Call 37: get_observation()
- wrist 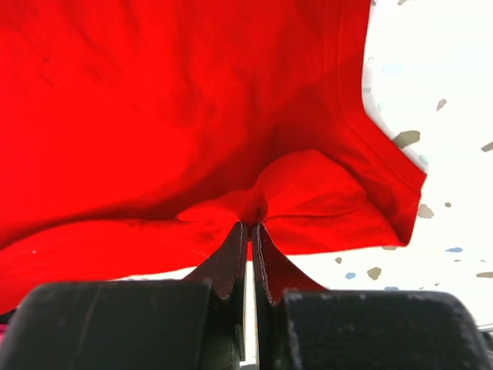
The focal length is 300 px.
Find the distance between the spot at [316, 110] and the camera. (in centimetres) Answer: Approximately 21.2cm.
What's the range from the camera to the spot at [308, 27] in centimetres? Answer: Somewhere near 17.5cm.
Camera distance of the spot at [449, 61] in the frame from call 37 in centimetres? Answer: It's roughly 17.6cm from the lens.
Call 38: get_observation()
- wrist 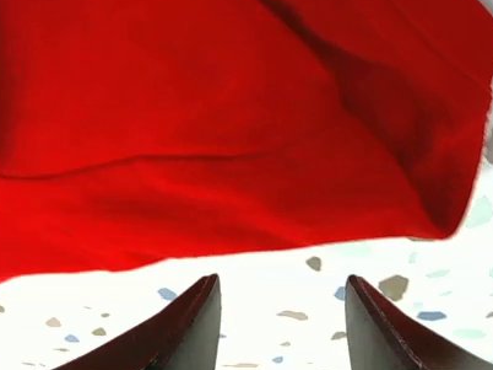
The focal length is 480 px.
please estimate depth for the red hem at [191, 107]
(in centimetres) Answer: Its depth is about 16.1cm.
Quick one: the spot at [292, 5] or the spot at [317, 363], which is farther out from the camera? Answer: The spot at [317, 363] is further away.
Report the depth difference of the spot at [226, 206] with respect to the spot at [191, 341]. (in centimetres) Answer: Roughly 8.9cm farther from the camera.
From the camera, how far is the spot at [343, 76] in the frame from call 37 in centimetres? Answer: Close to 19.1cm.
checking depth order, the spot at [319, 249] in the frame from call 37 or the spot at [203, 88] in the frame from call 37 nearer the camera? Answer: It's the spot at [203, 88] in the frame from call 37.
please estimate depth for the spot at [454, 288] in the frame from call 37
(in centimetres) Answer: The depth is 32.6cm.
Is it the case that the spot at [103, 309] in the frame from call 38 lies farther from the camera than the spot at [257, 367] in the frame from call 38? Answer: no
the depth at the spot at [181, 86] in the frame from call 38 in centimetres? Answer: About 15.6cm from the camera.
